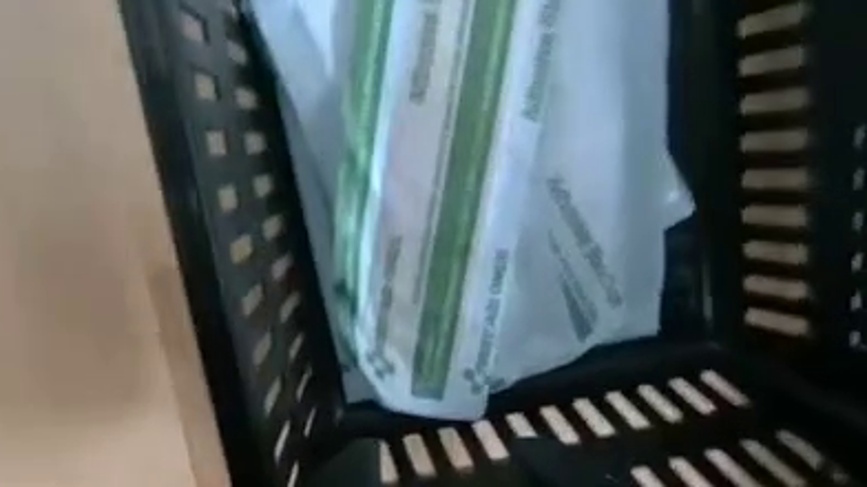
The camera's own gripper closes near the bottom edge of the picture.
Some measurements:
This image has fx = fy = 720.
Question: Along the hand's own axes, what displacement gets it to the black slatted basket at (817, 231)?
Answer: 6.8 centimeters to the right, 2.9 centimeters up, 3.3 centimeters forward

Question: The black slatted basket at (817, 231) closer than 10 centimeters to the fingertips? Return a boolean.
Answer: true

